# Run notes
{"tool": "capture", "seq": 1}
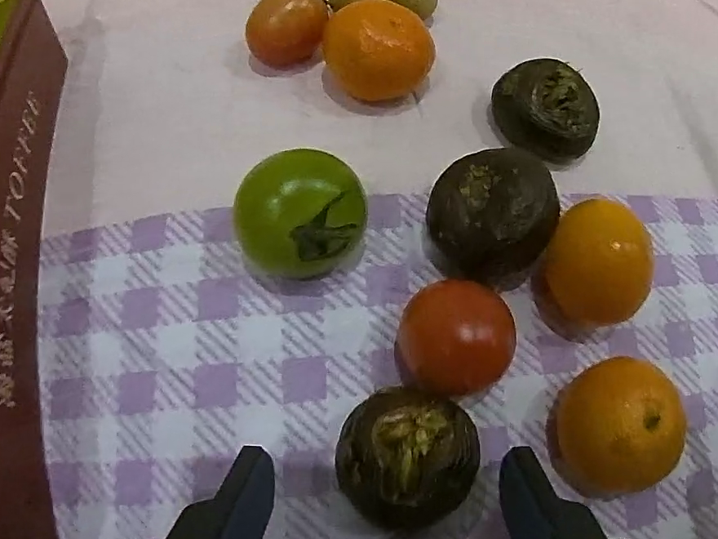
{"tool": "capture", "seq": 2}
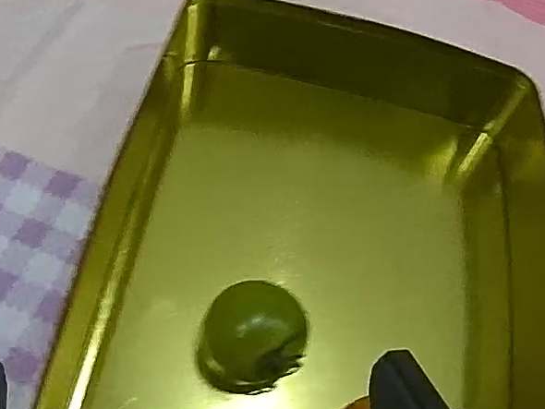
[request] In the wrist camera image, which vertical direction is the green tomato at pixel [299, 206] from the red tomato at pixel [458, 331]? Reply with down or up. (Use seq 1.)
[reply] up
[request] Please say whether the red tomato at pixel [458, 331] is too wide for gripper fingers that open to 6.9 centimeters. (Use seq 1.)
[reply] no
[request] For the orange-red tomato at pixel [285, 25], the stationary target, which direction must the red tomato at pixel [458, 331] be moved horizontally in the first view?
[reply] left
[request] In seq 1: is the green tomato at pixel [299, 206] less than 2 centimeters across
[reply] no
